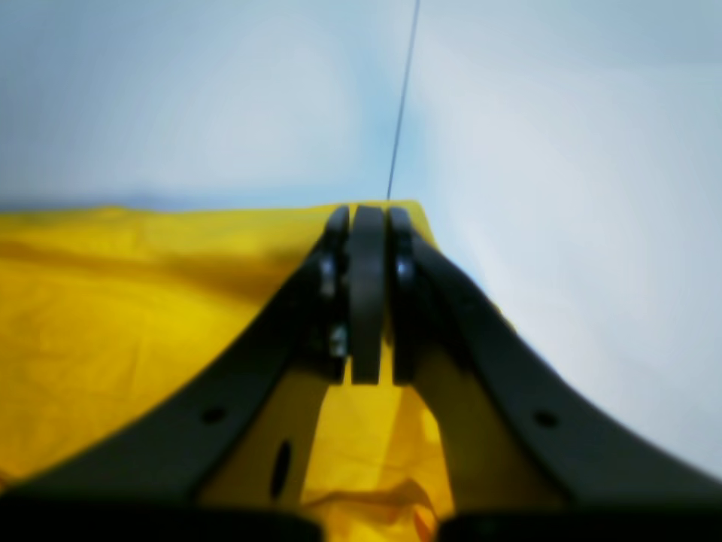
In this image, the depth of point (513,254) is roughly 9.3 in.
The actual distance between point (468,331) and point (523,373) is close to 0.5 in.
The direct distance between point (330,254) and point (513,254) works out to 6.7 in.
